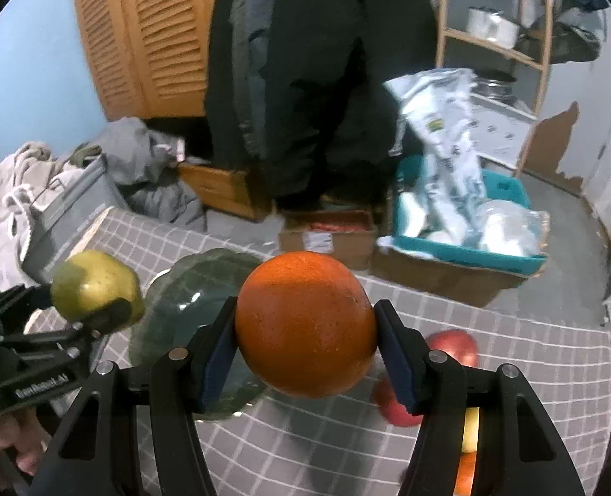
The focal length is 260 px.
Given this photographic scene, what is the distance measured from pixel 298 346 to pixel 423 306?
296 millimetres

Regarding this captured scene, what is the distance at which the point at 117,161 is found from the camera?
637mm

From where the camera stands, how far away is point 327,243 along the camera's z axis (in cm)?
73.1

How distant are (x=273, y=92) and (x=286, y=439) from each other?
0.53 metres

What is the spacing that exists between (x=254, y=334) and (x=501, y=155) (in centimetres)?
74.0

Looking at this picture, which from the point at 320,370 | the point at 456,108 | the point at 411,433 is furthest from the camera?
the point at 456,108

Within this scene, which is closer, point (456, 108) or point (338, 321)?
point (338, 321)

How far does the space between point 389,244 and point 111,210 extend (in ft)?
2.05

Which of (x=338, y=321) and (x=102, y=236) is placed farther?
(x=102, y=236)

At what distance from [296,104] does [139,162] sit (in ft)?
1.86

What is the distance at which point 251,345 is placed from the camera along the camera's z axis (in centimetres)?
9.2

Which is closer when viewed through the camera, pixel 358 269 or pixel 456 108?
pixel 456 108

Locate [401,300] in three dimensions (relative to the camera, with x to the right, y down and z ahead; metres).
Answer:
(0.131, 0.072, 0.339)

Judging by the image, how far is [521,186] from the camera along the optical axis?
0.49 meters

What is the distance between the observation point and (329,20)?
1.071 ft

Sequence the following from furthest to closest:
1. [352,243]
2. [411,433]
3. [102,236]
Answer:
[352,243] > [102,236] > [411,433]

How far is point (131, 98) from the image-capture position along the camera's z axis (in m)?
0.69

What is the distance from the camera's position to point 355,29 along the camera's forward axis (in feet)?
1.14

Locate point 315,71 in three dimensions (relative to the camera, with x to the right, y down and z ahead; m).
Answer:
(0.017, -0.303, 0.381)

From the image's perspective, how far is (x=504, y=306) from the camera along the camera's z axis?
0.68 meters

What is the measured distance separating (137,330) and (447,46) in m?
1.08

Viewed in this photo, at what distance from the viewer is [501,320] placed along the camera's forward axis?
11.43 inches

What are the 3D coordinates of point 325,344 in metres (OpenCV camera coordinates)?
(0.007, 0.033, 0.085)
